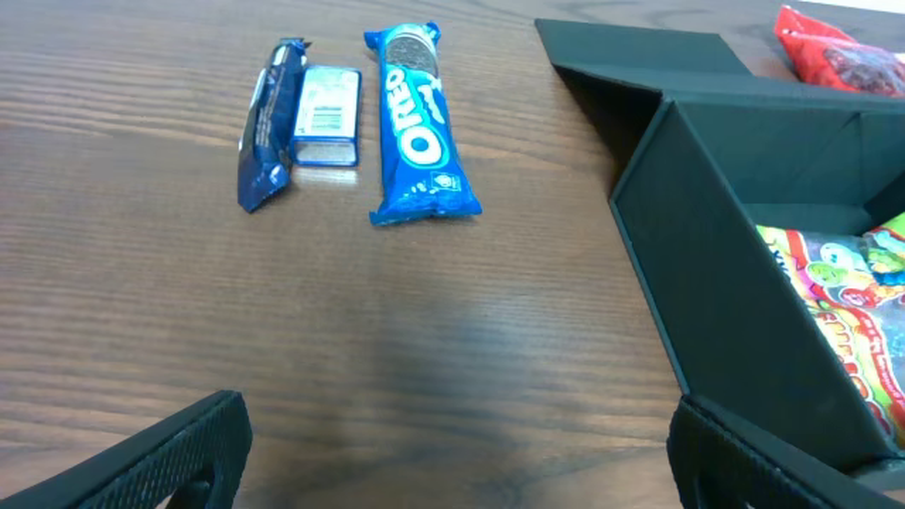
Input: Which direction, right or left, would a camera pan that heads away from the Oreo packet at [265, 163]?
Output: right
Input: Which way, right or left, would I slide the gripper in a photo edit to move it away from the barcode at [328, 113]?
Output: right
